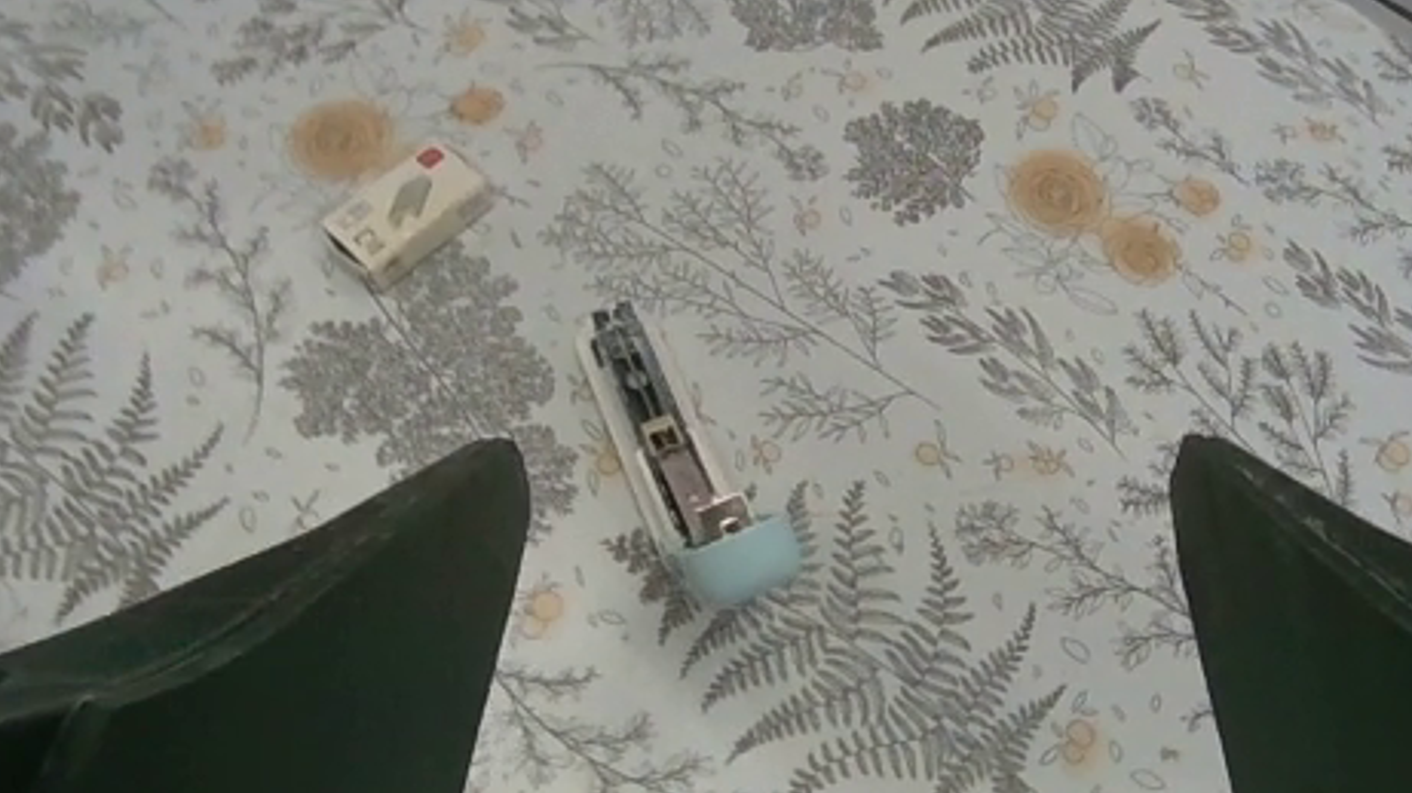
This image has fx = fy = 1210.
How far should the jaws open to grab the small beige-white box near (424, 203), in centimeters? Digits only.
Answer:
3.4
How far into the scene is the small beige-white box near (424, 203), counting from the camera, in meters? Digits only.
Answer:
0.444
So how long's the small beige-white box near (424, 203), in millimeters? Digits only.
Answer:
56
